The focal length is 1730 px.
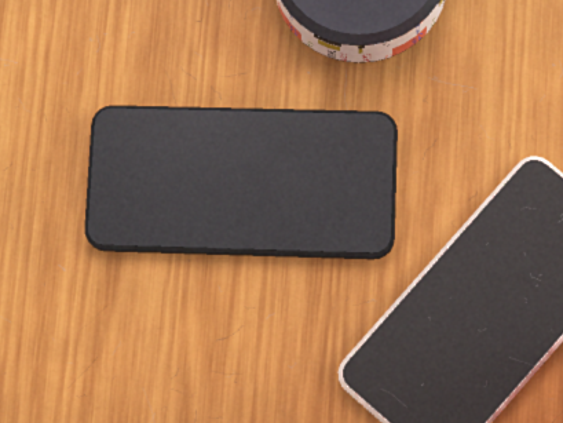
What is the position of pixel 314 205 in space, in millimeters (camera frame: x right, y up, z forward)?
(16, 3, 821)

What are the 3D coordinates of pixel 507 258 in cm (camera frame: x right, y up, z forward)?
(10.5, -2.2, 81.1)

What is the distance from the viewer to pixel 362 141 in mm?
827

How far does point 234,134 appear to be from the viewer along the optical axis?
0.831 meters

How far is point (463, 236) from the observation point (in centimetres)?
81.4

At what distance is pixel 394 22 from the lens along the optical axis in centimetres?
81.1

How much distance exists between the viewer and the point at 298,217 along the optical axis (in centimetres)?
82.0

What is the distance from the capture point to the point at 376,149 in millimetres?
826

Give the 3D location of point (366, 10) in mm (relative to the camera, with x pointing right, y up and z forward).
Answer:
(40, 94, 813)

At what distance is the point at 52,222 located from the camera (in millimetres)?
834

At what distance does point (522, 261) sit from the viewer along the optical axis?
81.0cm

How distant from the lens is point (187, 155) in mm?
830
